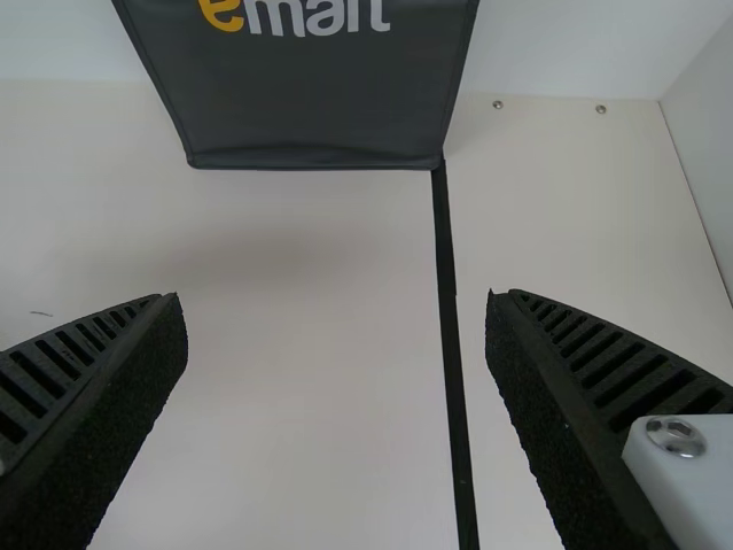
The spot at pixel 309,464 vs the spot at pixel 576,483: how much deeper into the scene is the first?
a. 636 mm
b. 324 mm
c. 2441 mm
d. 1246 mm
b.
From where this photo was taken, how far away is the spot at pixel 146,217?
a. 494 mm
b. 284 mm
a.
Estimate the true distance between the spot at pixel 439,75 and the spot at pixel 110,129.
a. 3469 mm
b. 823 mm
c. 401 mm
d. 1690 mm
c.
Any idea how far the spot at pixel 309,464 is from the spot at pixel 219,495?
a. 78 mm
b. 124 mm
a.
